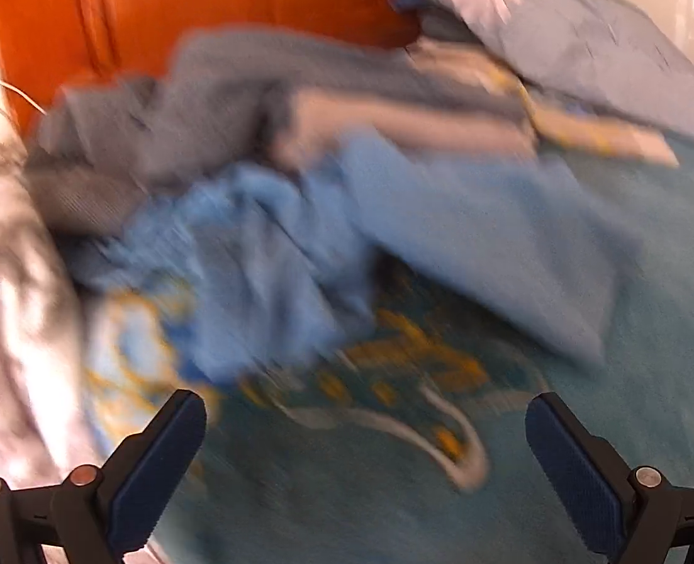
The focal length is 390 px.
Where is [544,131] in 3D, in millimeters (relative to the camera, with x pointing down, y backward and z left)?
(-145, -316, -189)

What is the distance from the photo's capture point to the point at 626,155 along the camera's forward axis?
27.1 cm

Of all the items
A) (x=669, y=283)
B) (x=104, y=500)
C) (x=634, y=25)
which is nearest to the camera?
(x=104, y=500)

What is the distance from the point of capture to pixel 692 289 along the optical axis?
5.48 inches

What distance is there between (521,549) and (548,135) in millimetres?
340

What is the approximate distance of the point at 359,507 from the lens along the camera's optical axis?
0.103m

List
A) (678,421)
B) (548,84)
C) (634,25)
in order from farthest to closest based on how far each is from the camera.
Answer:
(634,25), (548,84), (678,421)

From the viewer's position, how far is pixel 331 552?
0.092 metres

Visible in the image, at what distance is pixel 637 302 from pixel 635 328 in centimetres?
1.8

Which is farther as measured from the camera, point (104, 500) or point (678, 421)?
point (678, 421)

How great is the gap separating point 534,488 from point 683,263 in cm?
16.0

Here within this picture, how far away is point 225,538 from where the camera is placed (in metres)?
0.094

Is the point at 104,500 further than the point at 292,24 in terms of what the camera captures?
No

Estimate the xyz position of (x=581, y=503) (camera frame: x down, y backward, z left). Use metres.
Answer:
(0.049, -0.062, -0.050)

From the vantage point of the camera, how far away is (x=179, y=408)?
8.9 centimetres

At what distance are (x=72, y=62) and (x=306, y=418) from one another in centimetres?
51.0

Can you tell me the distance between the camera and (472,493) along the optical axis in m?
0.102

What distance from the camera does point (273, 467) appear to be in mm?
115

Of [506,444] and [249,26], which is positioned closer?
[506,444]

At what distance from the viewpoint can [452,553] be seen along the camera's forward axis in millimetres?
89

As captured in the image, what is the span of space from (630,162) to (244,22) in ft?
1.788

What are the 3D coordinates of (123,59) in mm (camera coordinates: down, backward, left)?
(-291, -384, 300)

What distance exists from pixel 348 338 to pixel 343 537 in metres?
0.076
